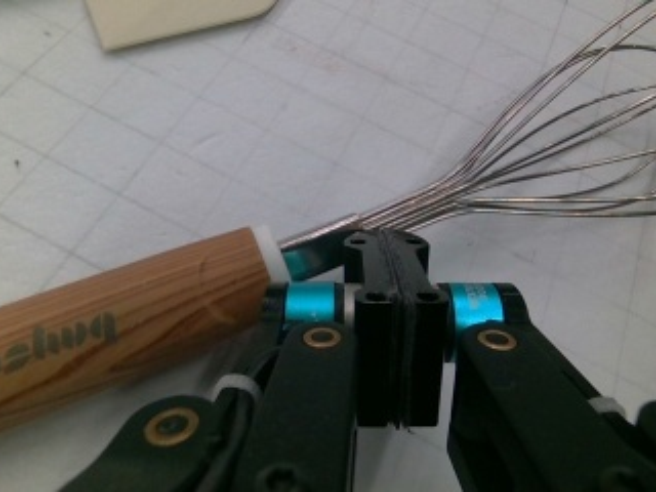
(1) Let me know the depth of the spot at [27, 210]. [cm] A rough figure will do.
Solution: 12cm.
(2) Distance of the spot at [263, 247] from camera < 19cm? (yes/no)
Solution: Yes.
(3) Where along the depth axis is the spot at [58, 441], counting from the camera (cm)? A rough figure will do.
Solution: 10cm.
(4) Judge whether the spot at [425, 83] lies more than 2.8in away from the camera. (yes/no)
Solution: Yes.
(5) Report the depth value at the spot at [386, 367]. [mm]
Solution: 72mm.
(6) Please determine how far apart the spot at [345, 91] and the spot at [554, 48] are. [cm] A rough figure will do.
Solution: 9cm.
